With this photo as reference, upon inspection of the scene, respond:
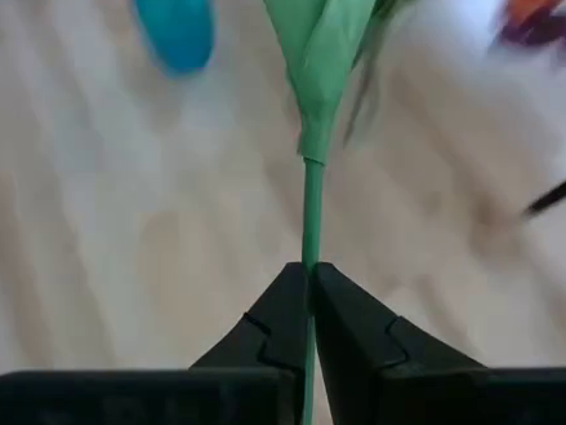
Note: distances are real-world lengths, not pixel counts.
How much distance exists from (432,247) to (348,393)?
325 millimetres

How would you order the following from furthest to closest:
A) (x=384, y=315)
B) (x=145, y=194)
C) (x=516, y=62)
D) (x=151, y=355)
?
(x=516, y=62), (x=145, y=194), (x=151, y=355), (x=384, y=315)

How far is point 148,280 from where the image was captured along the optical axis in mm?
360

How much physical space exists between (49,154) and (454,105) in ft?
1.337

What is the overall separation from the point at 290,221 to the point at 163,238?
0.116 m

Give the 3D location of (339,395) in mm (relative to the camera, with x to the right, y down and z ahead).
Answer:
(11, 34, 78)

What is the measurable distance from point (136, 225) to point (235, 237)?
0.091m

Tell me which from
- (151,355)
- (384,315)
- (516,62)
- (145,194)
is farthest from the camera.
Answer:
(516,62)

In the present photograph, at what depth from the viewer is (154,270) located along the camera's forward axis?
36.3 centimetres

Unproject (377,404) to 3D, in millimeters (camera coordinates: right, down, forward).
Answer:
(13, 26, 57)

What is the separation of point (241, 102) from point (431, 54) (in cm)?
21.2

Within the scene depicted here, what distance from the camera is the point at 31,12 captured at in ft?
1.531

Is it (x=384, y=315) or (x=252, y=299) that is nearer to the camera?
(x=384, y=315)

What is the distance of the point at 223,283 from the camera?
360 mm

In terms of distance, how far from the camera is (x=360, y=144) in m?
0.411

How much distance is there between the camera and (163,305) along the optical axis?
1.156 feet

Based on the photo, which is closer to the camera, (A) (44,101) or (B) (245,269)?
(B) (245,269)

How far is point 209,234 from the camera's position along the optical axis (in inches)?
14.78

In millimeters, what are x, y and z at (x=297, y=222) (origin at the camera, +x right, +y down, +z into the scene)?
(13, 9, 380)

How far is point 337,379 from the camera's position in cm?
7.8

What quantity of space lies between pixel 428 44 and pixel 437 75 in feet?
0.137

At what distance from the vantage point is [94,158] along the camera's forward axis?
0.402 metres
